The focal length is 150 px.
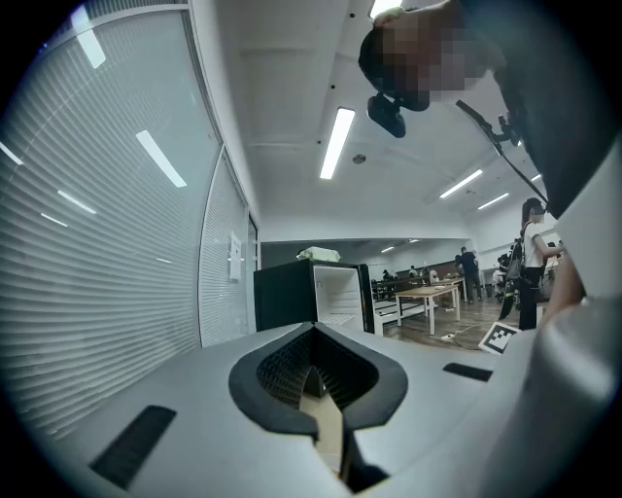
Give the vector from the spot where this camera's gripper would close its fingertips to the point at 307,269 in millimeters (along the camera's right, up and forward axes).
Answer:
(-19, -8, 347)

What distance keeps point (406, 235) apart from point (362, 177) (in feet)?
6.485

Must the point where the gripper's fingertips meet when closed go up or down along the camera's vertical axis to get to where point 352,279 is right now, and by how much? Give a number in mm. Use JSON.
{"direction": "down", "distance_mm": 103}

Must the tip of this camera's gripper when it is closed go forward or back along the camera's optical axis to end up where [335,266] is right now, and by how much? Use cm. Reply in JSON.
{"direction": "forward", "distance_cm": 48.0}

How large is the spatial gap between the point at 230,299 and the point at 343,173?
10.655 feet

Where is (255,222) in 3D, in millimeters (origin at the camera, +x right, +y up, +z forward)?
(-1044, 526, 2613)

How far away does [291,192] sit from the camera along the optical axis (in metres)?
3.342

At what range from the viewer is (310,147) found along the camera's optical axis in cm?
238.7

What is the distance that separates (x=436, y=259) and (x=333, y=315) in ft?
18.854

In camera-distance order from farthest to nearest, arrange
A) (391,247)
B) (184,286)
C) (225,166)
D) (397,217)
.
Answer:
(391,247) → (397,217) → (225,166) → (184,286)

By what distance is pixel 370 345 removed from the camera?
71 mm

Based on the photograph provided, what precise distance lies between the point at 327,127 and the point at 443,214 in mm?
4904

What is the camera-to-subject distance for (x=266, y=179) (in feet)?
9.966

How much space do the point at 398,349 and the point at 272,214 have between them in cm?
332.3

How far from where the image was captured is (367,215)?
3.525 metres

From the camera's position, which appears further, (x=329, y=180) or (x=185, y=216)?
(x=329, y=180)

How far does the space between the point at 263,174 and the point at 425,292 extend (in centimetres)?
416.6

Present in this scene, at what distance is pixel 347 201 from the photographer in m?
3.522

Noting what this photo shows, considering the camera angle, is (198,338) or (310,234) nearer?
(198,338)

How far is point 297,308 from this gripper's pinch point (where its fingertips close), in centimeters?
38.1

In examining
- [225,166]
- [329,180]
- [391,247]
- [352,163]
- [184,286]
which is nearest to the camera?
[184,286]

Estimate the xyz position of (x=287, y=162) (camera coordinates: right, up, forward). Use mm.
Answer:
(-482, 1764, 2681)

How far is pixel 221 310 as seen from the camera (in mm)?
1021

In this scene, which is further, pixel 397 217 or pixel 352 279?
pixel 397 217

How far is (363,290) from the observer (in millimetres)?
735

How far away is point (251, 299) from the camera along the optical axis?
1.945 m

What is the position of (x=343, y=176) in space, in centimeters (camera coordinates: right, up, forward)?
(75.6, 173.1, 318.0)
